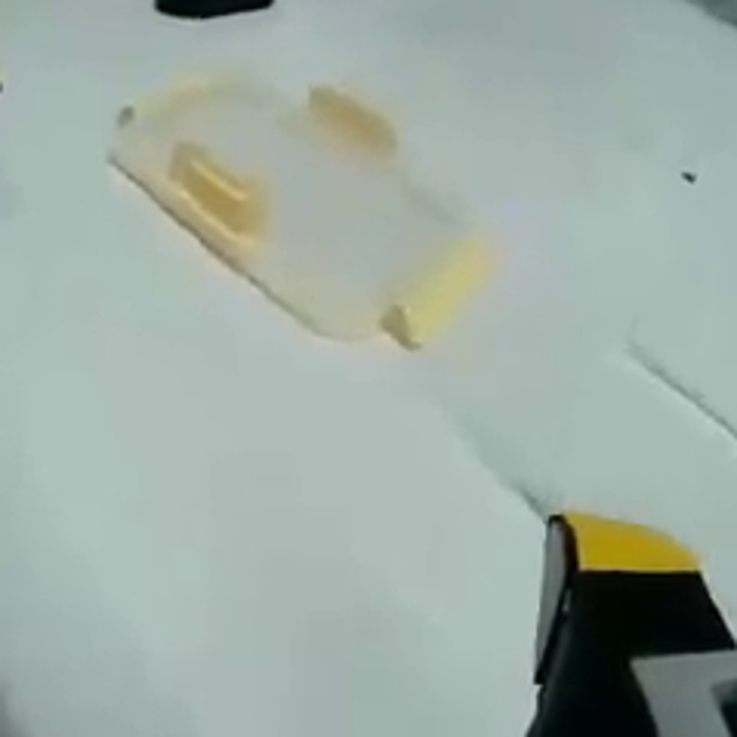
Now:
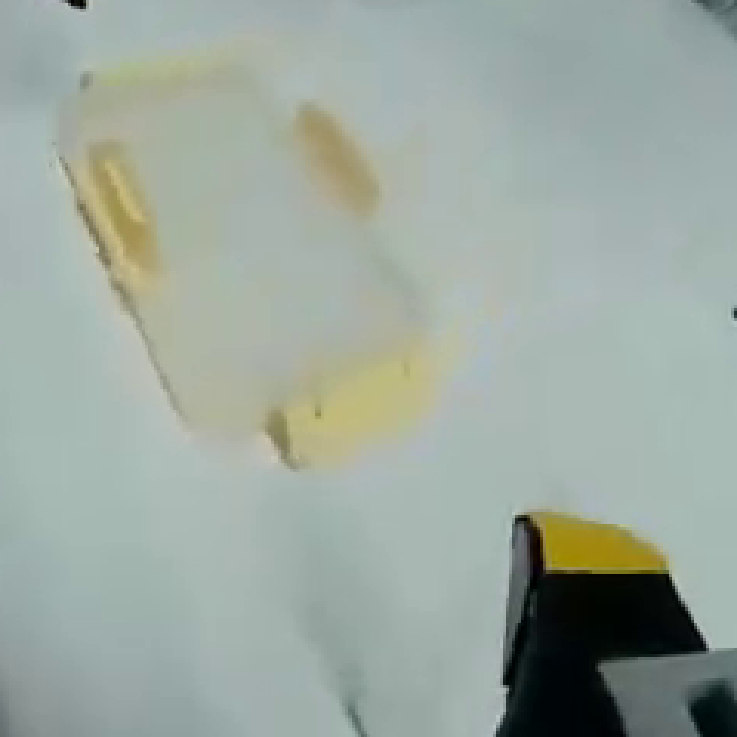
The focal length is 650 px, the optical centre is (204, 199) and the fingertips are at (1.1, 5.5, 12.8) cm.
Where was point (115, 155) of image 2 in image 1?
[199, 155]
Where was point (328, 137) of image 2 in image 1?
[341, 109]
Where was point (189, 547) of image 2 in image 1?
[366, 424]
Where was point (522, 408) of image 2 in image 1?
[560, 273]
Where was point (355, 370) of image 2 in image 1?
[429, 271]
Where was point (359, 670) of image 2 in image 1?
[526, 480]
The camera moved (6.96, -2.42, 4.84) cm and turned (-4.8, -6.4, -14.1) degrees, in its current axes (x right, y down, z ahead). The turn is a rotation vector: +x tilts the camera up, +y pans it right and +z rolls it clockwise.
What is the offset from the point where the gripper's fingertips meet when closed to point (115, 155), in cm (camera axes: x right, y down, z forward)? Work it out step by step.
Match in image 1: (199, 155)
Lens distortion: small
Without the rotation = (199, 155) rotated by (4.8, 6.4, 14.1) degrees = (289, 109)
Shift in x = 289 − 115 = 174 px
Pixels from centre = 289 − 204 = 85 px
Depth = (focal length × move right − pixels from centre × move ahead) ÷ shift = (650 × 6.96 − 85 × 4.84) ÷ 174 = (4524 − 411.4) ÷ 174 = 4112.6 ÷ 174 = 23.6 cm
Right of the camera = (x − centre x) × depth ÷ focal length = (115 − 204) × 23.6 ÷ 650 = -3.2 cm
Down from the camera = (y − centre y) × depth ÷ focal length = (155 − 199) × 23.6 ÷ 650 = -1.6 cm
From the fingertips = (right, down, depth) − fingertips = (-3.2, -1.6, 23.6) − (1.1, 5.5, 12.8) = (-4.3, -7.1, 10.8) cm
Would closing now pinch that exact spot? no
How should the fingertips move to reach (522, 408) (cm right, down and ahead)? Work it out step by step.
Match in image 1: (560, 273)
Lens distortion: significant, but it mostly cancels in the depth
Without the rotation = (560, 273) rotated by (4.8, 6.4, 14.1) degrees = (631, 320)
Shift in x = 631 − 522 = 109 px
Pixels from centre = 631 − 204 = 427 px
Depth = (focal length × move right − pixels from centre × move ahead) ÷ shift = (650 × 6.96 − 427 × 4.84) ÷ 109 = (4524 − 2066.68) ÷ 109 = 2457.32 ÷ 109 = 22.5 cm
Right of the camera ≈ 12.5 cm
Down from the camera ≈ 8.3 cm
From the fingertips = (right, down, depth) − fingertips = (12.5, 8.3, 22.5) − (1.1, 5.5, 12.8) = (11.4, 2.8, 9.7) cm
Would closing now pinch that exact spot? no
